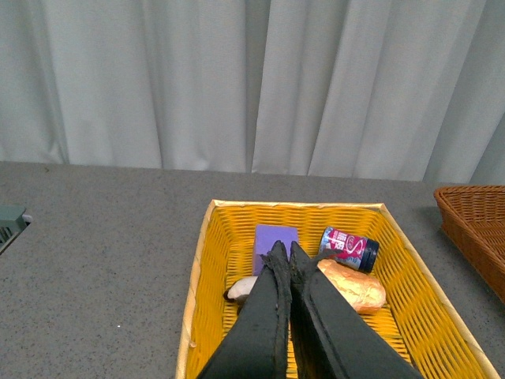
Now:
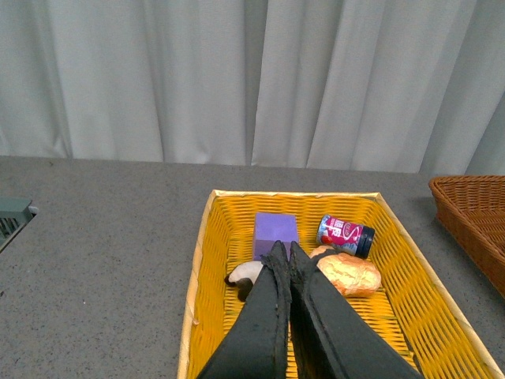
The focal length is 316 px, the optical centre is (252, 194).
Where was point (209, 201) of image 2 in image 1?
[208, 212]
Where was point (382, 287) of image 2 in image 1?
[387, 304]
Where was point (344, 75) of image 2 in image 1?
[347, 81]
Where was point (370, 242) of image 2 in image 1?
[374, 256]
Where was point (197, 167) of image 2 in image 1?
[196, 174]
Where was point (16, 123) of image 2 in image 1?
[11, 128]
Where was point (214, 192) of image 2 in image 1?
[213, 202]
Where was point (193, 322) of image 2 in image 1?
[190, 345]
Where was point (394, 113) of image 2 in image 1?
[398, 120]
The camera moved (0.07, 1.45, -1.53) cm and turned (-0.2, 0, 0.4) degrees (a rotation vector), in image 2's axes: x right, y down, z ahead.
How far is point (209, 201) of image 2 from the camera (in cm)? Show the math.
Match in image 1: (208, 212)
Lens distortion: small
With the camera's turn undone = (208, 212) rotated by (0.2, 0, -0.4) degrees = (208, 211)
Disparity in y = 211 - 201 = 10 px
Pixels from centre = 211 - 194 = 17 px
Depth = (focal length * move down - pixels from centre * move ahead) / disparity = (316 * 1.45 - 17 * (-1.53)) / 10 = (458.2 - (-26.01)) / 10 = 484.21 / 10 = 48.4 cm
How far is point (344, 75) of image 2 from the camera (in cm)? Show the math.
Match in image 1: (347, 81)
Lens distortion: small
With the camera's turn undone = (347, 81) rotated by (0.2, 0, -0.4) degrees = (346, 79)
Disparity in y = 79 - 75 = 4 px, too small to triangulate
Depth: about 59.3 cm
